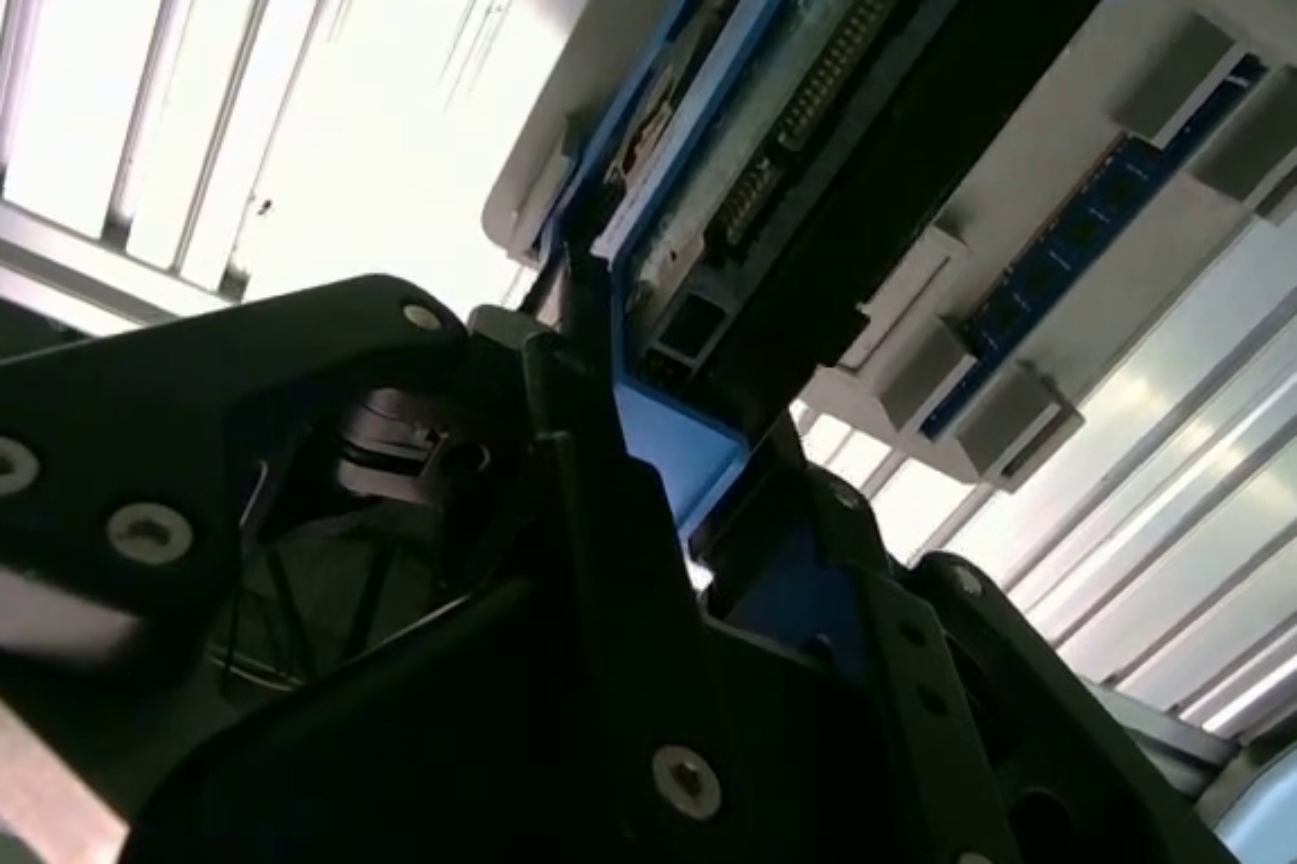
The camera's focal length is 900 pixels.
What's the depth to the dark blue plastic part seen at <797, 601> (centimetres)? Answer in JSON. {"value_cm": 10.9}
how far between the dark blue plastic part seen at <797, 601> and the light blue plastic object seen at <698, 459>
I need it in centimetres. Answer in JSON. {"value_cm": 2.3}
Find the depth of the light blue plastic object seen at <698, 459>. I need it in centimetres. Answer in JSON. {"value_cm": 12.1}
